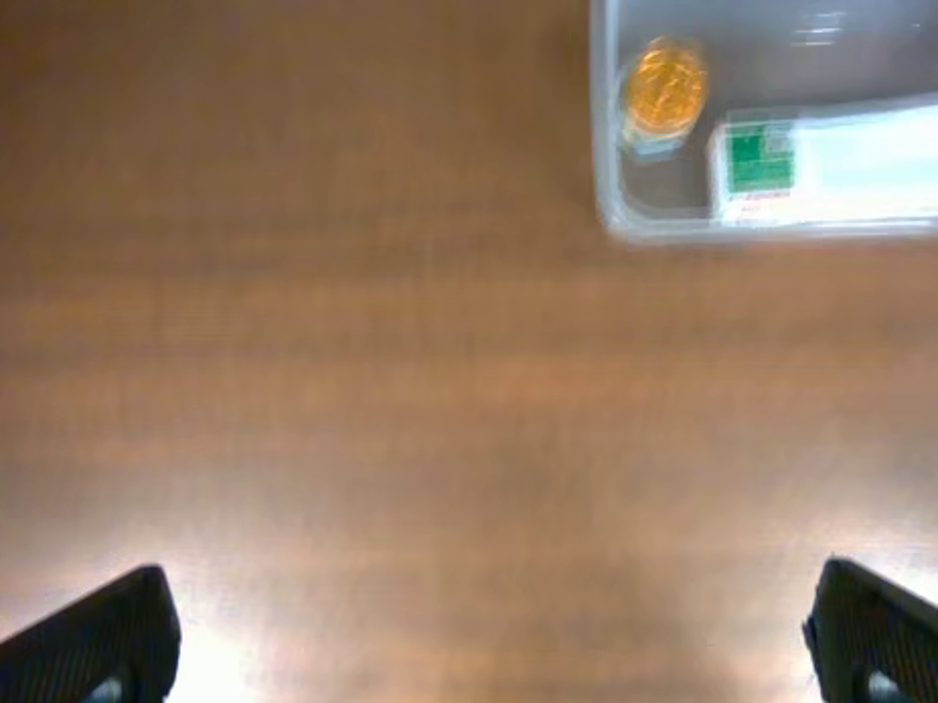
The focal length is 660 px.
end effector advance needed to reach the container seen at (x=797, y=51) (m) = 0.332
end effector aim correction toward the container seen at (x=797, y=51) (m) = right: 0.164, up: 0.069
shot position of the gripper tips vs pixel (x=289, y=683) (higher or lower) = higher
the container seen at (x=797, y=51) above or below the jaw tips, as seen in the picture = above
